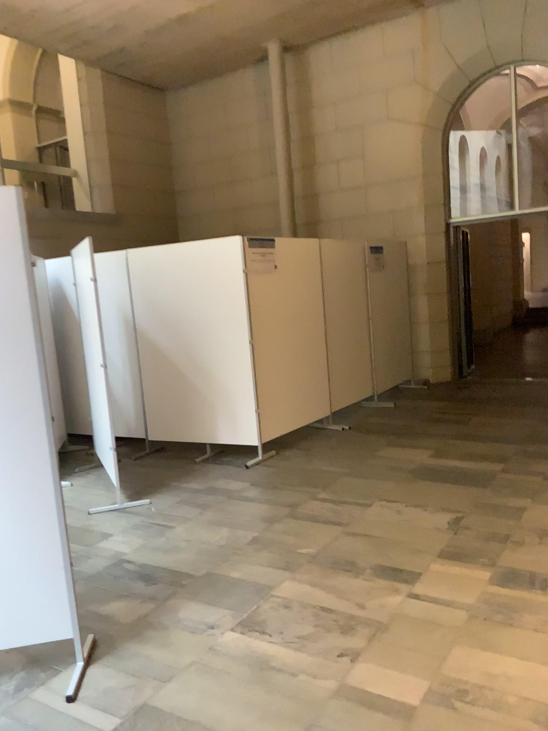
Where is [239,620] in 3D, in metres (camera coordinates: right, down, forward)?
(-0.16, 1.15, 2.73)

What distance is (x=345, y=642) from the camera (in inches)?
98.4

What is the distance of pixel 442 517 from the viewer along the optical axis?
3705mm

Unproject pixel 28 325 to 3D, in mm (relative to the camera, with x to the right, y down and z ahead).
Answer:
(-946, -145, 2330)

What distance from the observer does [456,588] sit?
2.86 meters

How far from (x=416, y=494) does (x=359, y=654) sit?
6.03 feet

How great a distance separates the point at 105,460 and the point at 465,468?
263cm

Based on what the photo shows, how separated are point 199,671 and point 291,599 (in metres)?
0.62

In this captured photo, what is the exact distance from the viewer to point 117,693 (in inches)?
90.6

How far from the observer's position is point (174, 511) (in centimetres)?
420

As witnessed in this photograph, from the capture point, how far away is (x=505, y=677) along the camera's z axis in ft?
7.31

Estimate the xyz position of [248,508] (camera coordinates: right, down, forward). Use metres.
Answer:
(-0.18, 0.99, 4.14)

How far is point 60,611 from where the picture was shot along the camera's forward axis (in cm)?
248

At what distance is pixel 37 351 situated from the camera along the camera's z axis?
92.1 inches

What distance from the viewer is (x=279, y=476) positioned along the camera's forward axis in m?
4.79

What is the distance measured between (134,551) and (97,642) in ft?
3.09
